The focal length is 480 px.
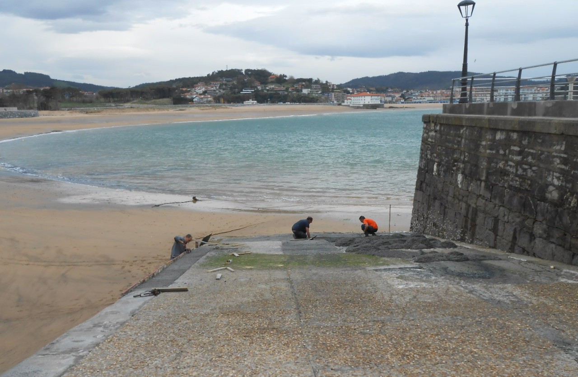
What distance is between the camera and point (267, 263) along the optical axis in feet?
26.9

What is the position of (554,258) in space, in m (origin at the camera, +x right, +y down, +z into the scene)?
(3.99, 1.05, 7.20)

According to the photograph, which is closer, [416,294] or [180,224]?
[416,294]

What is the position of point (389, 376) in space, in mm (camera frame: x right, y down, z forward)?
(851, 1592, 4059)

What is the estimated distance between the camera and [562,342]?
4.58m

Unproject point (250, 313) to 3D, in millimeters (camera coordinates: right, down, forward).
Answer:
(-452, 1465, 5605)

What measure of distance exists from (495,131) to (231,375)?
7029mm

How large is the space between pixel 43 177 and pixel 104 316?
2385 cm

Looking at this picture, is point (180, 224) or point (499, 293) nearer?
point (499, 293)

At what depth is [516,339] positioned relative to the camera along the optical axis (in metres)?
4.67

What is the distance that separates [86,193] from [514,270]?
19168mm

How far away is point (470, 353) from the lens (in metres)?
4.43

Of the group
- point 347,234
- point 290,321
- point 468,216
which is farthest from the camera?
point 347,234

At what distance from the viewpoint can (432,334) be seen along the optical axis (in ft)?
15.9

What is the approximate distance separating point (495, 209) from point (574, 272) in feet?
8.17

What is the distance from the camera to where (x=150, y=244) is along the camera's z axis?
12977 mm

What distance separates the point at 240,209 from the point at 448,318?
1355 centimetres

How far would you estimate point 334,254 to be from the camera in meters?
8.77

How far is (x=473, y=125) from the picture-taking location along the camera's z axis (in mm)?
9828

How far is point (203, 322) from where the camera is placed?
17.6 feet

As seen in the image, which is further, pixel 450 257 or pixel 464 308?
pixel 450 257

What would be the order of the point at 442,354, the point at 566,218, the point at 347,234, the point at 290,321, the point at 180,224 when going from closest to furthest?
the point at 442,354 < the point at 290,321 < the point at 566,218 < the point at 347,234 < the point at 180,224

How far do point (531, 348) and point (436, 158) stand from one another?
7.89 m
